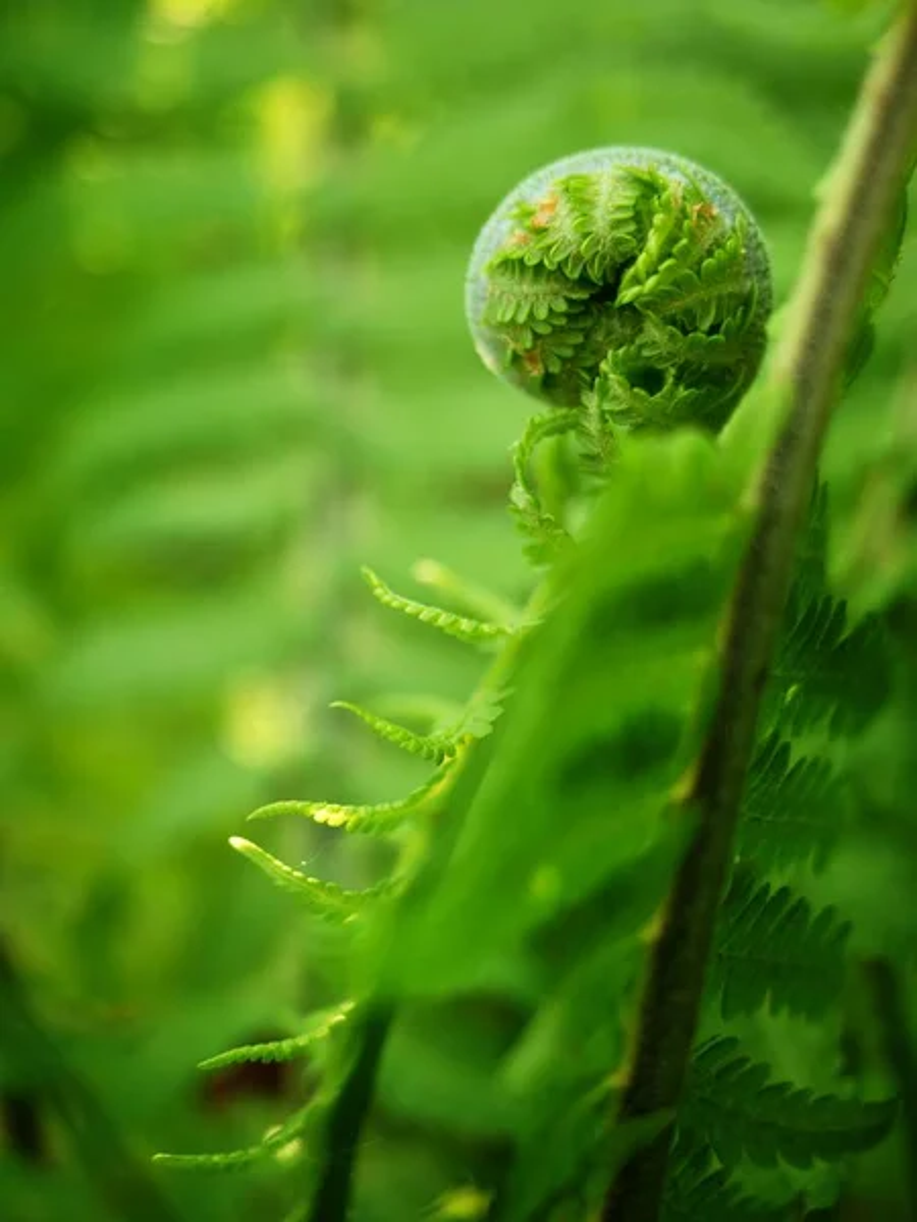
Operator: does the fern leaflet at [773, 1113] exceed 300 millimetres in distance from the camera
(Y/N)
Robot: N.
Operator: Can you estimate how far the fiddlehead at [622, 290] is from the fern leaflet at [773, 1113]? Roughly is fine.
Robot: 86 millimetres.
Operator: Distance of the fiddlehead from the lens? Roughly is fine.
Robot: 208 millimetres.
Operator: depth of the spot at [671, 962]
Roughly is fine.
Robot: 203 millimetres.
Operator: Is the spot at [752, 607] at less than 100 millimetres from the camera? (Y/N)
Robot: N.
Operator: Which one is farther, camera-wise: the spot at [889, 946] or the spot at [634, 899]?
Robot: The spot at [889, 946].
